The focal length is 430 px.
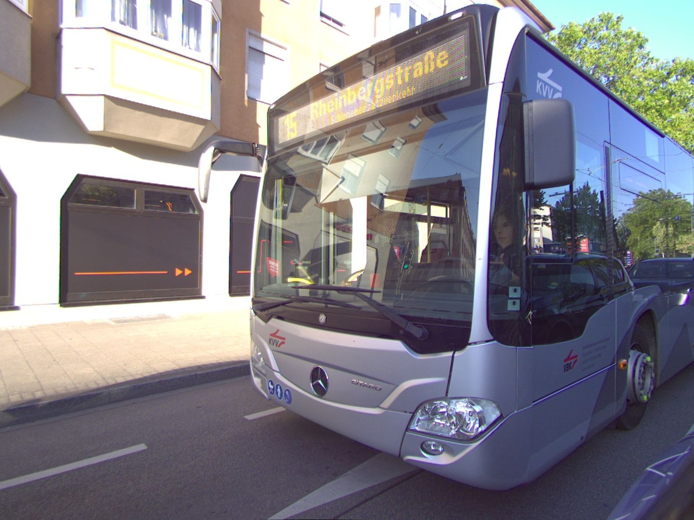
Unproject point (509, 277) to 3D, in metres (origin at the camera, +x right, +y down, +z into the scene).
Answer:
(0.91, 0.09, 2.50)

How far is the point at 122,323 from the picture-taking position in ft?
25.6

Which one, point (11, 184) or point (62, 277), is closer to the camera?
point (11, 184)

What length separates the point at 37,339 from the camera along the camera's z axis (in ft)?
20.5

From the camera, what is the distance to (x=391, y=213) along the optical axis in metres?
3.77

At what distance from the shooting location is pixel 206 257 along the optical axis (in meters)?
9.57

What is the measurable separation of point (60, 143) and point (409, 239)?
735 centimetres

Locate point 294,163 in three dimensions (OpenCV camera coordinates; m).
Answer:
(-0.47, -0.83, 3.81)

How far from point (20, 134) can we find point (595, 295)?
885 centimetres

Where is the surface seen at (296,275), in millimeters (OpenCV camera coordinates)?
(-507, 154, 4322)

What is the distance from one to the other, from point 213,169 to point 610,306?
3.31m

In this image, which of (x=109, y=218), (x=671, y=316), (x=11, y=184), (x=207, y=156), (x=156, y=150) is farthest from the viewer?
(x=156, y=150)

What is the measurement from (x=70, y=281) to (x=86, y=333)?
173 centimetres

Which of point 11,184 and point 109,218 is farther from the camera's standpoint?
point 109,218

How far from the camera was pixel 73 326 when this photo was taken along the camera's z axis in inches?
288

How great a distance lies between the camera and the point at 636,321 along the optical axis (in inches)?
181

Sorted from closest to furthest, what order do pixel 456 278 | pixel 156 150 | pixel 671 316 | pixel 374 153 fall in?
pixel 456 278, pixel 374 153, pixel 671 316, pixel 156 150

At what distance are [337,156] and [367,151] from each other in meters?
0.28

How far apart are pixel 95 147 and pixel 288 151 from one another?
630 cm

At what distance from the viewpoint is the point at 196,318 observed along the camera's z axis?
855cm

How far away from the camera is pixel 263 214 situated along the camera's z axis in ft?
13.1

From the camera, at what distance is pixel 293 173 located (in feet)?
13.2

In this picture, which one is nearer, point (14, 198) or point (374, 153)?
point (374, 153)
